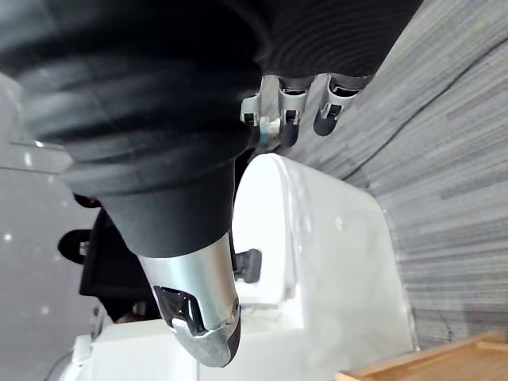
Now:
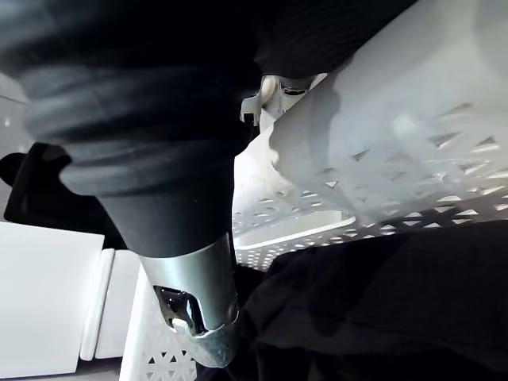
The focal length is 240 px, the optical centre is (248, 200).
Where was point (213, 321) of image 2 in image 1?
on the gripper
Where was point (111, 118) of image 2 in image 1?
on the gripper
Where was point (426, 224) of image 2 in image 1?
out of view
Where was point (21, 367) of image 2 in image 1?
out of view
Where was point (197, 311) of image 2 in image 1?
on the gripper
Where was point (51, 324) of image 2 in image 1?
out of view
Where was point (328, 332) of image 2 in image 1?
out of view
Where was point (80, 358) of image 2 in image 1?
out of view
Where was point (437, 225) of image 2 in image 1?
out of view
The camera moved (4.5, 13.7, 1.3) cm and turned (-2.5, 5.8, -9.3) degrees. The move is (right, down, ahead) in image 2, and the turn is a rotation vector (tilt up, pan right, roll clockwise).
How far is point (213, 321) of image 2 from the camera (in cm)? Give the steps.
In image 1: it moves with the camera, so can't triangulate
Estimated depth ≈ 7.6 cm
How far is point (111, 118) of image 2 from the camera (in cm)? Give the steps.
In image 1: it moves with the camera, so can't triangulate
Estimated depth ≈ 4.6 cm
